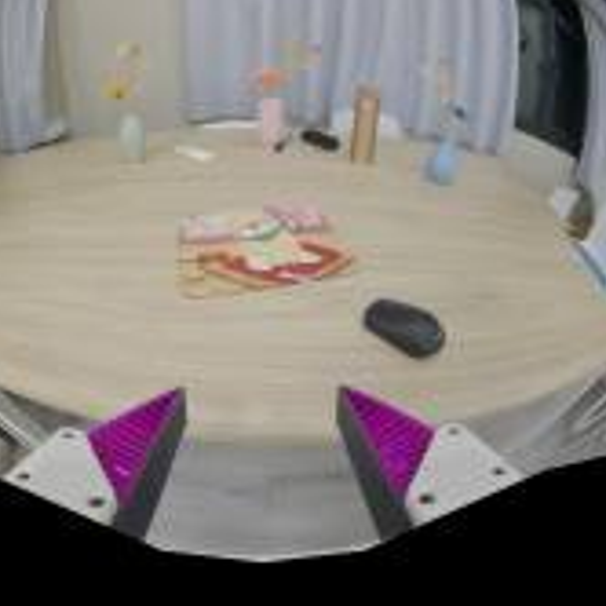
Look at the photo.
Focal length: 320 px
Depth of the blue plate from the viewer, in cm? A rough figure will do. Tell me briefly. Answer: The camera can't see the blue plate from here.
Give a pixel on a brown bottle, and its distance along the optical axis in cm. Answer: [366, 125], 71 cm
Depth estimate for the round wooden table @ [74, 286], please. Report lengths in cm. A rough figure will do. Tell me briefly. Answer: 39 cm or so.
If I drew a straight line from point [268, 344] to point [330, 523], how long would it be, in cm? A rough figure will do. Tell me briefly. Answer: It comes to 83 cm.
